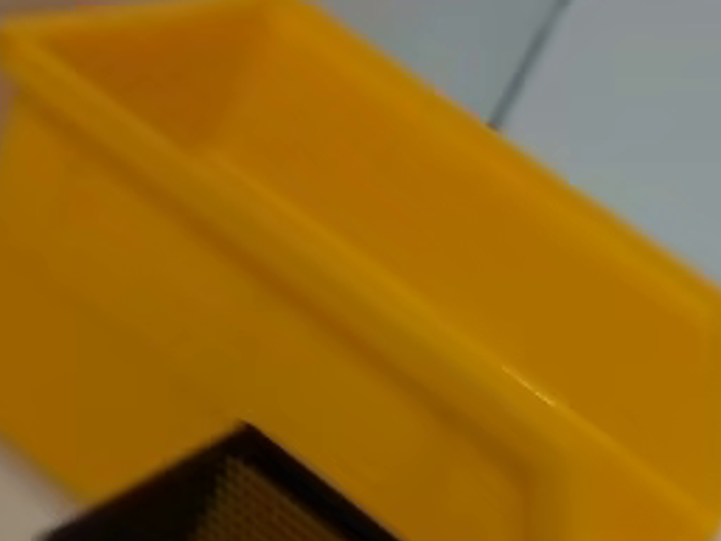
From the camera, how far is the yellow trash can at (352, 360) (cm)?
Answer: 42.2 cm
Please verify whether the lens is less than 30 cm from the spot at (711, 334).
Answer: no
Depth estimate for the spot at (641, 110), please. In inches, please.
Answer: 32.7 in
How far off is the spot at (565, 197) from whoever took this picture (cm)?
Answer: 52.3 cm
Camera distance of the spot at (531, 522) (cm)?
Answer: 40.6 cm
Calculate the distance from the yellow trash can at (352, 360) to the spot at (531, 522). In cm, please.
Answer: 6.0 cm
